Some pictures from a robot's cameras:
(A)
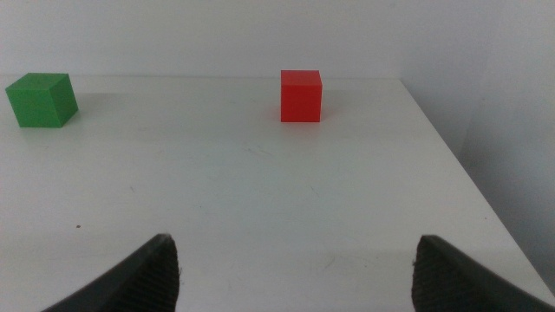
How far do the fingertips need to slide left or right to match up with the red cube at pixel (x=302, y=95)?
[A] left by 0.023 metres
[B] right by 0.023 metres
B
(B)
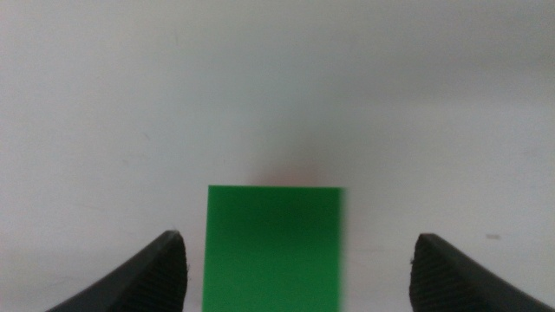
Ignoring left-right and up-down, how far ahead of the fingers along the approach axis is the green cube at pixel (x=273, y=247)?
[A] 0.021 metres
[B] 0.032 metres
A
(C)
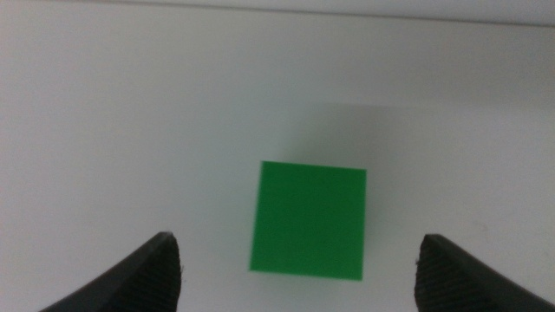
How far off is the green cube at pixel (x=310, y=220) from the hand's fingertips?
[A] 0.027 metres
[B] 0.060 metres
B
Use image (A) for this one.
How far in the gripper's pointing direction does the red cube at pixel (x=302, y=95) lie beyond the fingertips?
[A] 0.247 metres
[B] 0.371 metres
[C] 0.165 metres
B
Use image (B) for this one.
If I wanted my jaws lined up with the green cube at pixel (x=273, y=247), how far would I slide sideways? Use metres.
left by 0.007 metres
